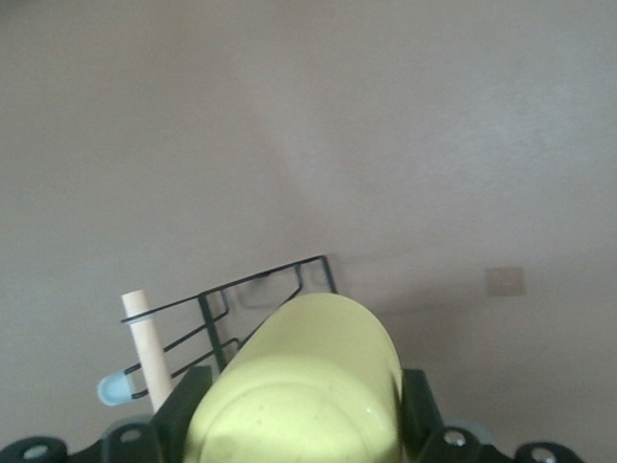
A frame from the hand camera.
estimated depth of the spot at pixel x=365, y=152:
401 mm
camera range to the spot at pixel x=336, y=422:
120 mm
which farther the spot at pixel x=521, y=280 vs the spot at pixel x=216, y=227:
the spot at pixel x=216, y=227
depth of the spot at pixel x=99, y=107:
489 mm
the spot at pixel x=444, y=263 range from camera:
384 mm
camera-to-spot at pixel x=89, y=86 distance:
491 mm
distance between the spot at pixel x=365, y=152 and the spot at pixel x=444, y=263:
116 mm
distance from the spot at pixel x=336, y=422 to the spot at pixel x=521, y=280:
294 mm
